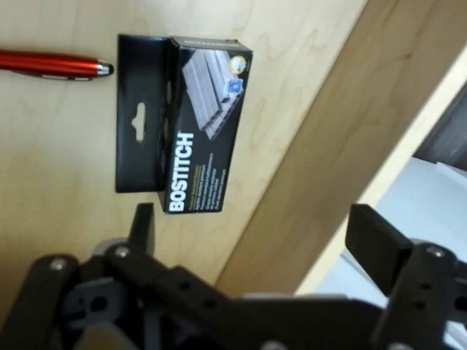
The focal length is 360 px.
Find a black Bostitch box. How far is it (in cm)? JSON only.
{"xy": [183, 74], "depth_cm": 18.8}
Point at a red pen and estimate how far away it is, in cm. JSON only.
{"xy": [53, 66], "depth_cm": 19.0}
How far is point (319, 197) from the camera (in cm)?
22.3
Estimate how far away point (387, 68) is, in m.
0.193
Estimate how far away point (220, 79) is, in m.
0.192
